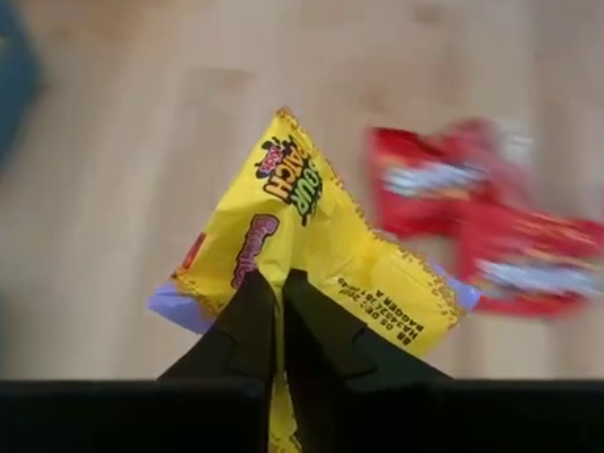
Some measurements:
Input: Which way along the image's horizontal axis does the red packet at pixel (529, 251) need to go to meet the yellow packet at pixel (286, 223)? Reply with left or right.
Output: left
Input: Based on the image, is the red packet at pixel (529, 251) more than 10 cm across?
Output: no
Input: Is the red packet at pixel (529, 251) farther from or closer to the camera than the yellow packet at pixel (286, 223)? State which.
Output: farther
